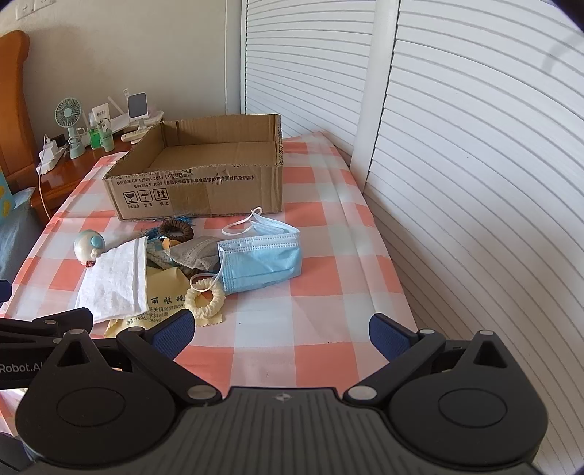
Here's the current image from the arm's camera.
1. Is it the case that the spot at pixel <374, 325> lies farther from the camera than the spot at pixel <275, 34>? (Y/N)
N
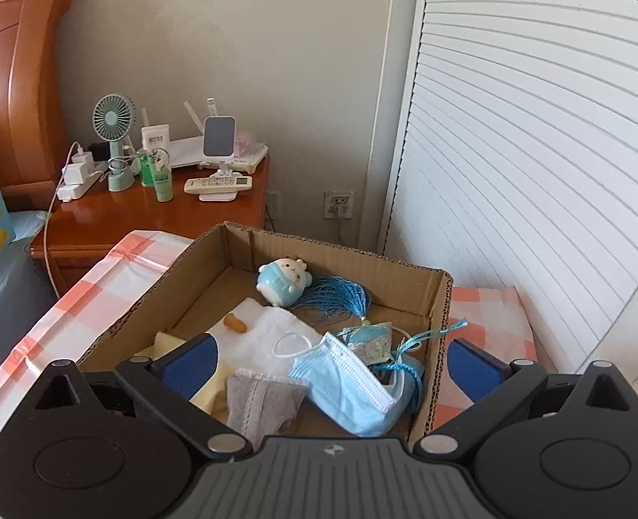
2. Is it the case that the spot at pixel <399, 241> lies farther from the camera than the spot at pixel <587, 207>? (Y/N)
Y
